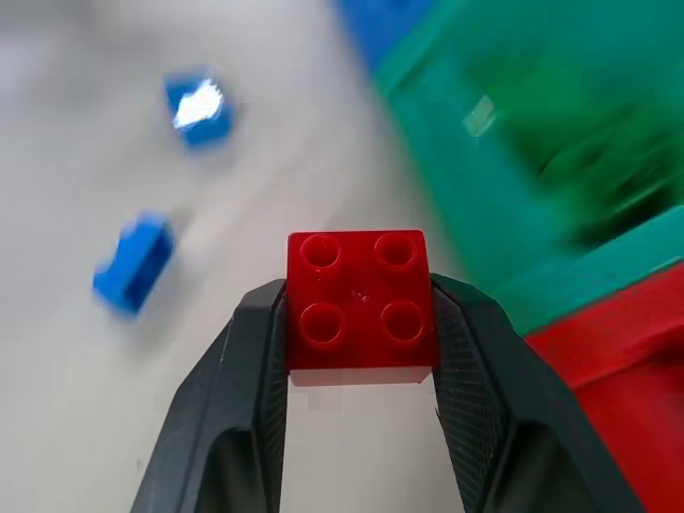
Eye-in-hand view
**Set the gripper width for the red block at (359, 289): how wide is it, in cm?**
3.0 cm.

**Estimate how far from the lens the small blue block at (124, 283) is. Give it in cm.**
13.7 cm.

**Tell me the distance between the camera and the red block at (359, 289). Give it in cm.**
8.7 cm.

